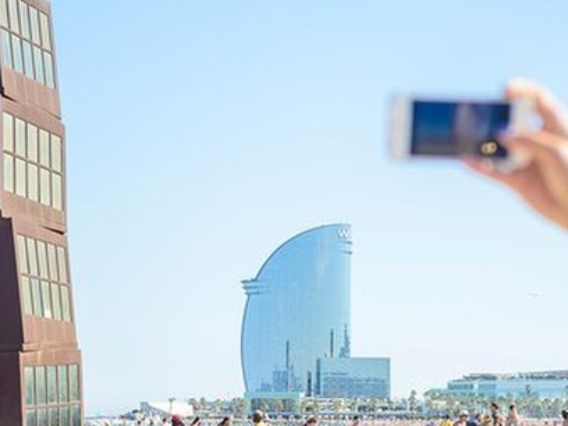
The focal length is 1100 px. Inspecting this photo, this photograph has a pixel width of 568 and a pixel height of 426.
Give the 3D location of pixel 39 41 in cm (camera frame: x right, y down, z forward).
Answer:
(-450, -316, 2067)

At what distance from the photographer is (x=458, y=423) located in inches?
1004

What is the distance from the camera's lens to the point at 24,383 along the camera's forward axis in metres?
18.4

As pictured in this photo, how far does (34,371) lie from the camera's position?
18.8 meters

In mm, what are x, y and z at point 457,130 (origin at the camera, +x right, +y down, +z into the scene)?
(199, -95, 1262)

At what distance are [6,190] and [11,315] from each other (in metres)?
2.10

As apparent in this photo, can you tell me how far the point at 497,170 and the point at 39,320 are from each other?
1857 cm

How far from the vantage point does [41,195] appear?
1991 cm

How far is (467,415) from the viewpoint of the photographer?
26.1 meters

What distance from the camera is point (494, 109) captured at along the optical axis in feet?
4.10

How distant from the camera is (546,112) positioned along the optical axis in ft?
4.07

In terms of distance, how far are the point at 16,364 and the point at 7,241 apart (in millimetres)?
2043

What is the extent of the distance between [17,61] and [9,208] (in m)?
2.75

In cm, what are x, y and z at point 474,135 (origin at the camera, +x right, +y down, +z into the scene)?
(22, -9, 125)

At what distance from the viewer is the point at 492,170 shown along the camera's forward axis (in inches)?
51.1

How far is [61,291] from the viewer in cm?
2023

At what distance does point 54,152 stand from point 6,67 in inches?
78.1
